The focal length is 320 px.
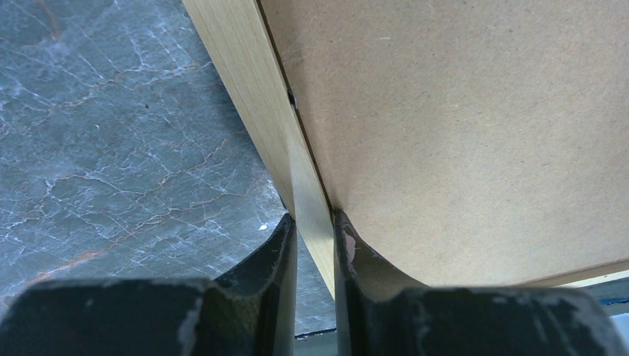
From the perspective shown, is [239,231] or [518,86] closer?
[518,86]

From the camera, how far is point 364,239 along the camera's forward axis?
0.178 m

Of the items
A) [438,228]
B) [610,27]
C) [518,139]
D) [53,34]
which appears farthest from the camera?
[438,228]

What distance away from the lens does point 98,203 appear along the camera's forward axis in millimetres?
132

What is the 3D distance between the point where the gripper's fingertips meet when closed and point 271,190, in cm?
2.5

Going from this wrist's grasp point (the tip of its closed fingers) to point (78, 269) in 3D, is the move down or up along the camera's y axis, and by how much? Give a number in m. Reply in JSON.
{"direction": "down", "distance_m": 0.028}

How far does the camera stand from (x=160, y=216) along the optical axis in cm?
14.3

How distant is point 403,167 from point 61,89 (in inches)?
4.95

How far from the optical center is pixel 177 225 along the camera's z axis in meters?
0.149

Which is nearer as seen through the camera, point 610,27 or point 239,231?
point 610,27

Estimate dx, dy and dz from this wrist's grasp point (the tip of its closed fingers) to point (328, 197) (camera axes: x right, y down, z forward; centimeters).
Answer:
(0.6, -1.0, 0.0)

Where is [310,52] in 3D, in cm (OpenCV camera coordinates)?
(-0.3, -4.0, 10.0)

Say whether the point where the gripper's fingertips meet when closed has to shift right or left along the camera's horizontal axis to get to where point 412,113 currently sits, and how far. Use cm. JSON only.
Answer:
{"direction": "right", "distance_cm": 3.7}

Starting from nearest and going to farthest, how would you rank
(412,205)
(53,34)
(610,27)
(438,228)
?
(53,34)
(610,27)
(412,205)
(438,228)

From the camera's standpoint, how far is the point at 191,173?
0.127m

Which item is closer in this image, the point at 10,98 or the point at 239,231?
the point at 10,98

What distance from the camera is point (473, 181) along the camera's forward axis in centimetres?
15.6

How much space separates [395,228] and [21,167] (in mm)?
163

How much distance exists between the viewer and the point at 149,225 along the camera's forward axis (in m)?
0.146

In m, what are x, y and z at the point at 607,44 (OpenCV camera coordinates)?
(0.103, -0.048, 0.113)

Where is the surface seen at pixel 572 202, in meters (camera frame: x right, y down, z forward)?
(0.149, 0.014, 0.187)

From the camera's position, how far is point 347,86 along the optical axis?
0.361 ft

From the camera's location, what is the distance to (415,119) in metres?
0.123

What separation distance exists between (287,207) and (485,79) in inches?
3.65

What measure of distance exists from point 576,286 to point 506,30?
0.267 metres

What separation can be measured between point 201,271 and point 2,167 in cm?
9.9

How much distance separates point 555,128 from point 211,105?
143 mm
